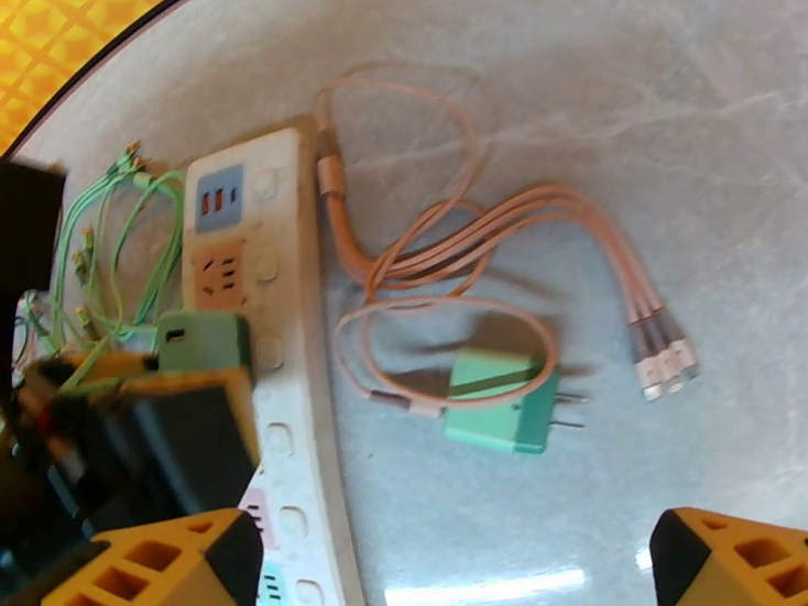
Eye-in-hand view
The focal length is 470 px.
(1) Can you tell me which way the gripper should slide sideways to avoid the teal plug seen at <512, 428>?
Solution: left
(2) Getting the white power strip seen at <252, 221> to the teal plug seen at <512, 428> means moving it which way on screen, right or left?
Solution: right
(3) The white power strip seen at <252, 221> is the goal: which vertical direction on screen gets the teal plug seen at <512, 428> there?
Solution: up
